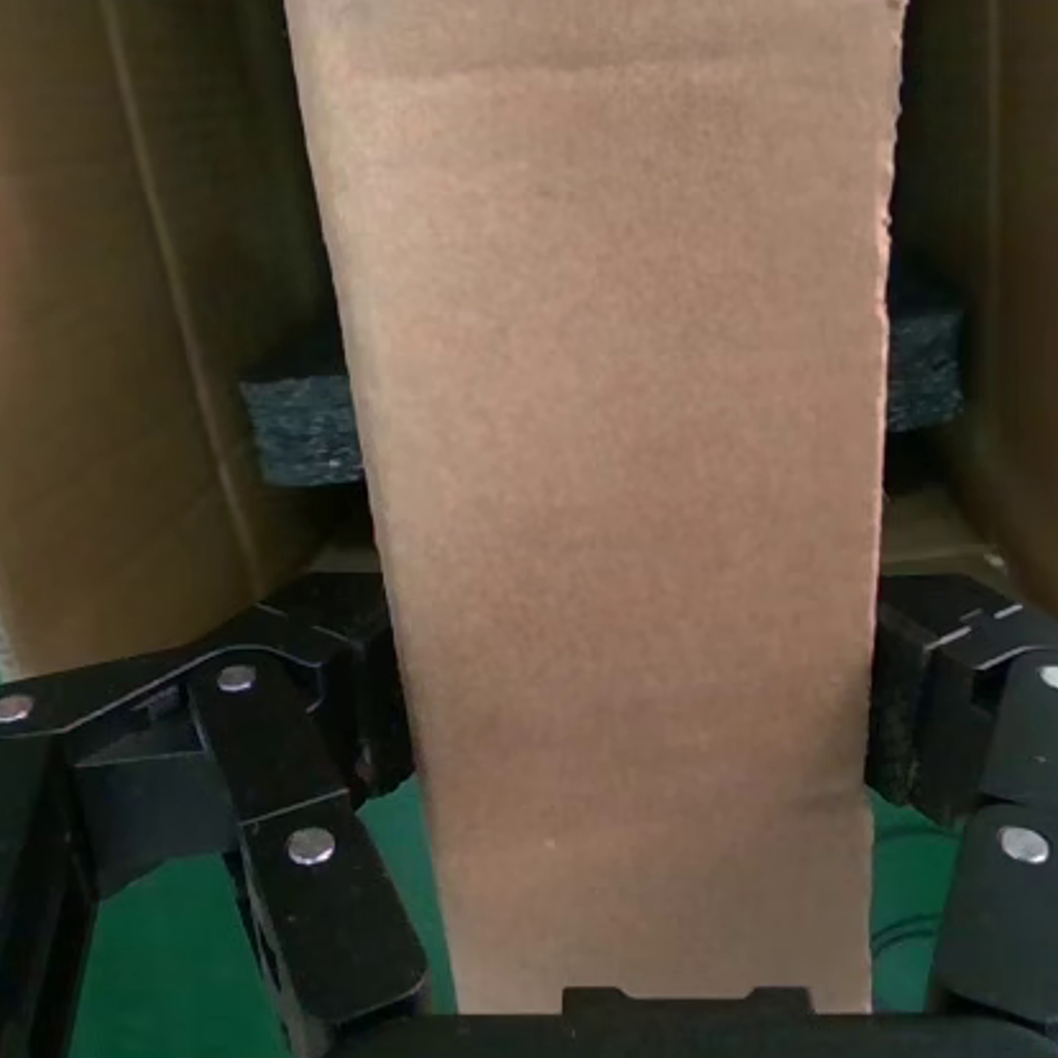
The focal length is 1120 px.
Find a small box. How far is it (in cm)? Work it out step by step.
Pixel: (601, 374)
Opposite edges: (364, 438), (880, 438)
Span in pixels = 880 - 364 = 516 px
Actual span: about 5.5 cm
Depth = focal length * actual span / span in pixels = 1120 * 5.5 / 516 = 11.9 cm
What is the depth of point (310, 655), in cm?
12.6
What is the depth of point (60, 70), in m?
0.329
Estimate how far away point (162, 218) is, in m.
0.376
